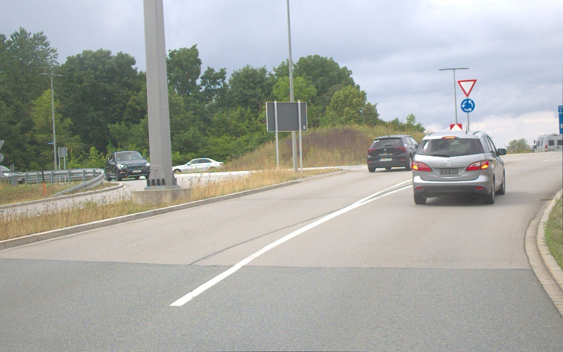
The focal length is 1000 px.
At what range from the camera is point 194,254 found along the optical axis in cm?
1412

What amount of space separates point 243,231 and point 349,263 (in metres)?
4.65

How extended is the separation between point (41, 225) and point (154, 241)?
2061 millimetres

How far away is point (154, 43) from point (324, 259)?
12376 millimetres

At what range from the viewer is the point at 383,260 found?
13.2 meters

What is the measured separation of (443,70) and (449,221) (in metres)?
22.9

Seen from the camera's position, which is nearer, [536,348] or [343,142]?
[536,348]

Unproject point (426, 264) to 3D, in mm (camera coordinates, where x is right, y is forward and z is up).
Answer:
(1881, 12838, -1168)

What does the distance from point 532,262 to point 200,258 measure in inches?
173

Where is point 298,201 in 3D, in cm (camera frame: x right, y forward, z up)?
(46, 2451, -71)

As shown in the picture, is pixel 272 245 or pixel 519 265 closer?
pixel 519 265

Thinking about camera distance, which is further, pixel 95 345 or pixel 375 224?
pixel 375 224

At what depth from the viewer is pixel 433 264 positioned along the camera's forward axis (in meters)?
12.8

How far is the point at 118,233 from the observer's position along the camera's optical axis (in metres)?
16.9

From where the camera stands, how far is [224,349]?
781cm

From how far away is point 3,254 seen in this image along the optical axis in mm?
14206

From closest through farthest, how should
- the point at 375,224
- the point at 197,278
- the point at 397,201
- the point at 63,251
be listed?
the point at 197,278, the point at 63,251, the point at 375,224, the point at 397,201

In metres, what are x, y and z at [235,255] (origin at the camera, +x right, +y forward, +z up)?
(-0.62, 14.11, -1.15)

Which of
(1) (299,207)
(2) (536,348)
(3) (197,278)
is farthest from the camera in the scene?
(1) (299,207)

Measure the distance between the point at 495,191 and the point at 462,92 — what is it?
67.0ft

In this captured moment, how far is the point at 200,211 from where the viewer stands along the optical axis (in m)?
22.0

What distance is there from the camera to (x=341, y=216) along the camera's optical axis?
20198 millimetres

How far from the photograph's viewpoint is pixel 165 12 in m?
24.5
